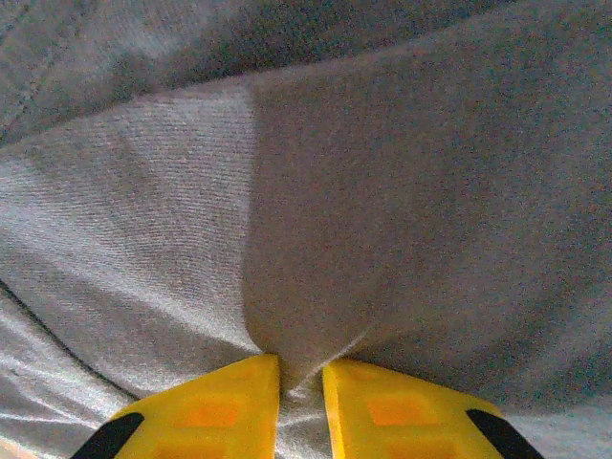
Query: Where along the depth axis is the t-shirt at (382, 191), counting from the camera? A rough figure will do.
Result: 64 mm
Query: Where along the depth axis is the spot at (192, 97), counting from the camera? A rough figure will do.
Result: 62 mm
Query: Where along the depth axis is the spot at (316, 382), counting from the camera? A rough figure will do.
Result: 91 mm
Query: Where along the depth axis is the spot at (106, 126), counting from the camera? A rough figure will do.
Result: 69 mm
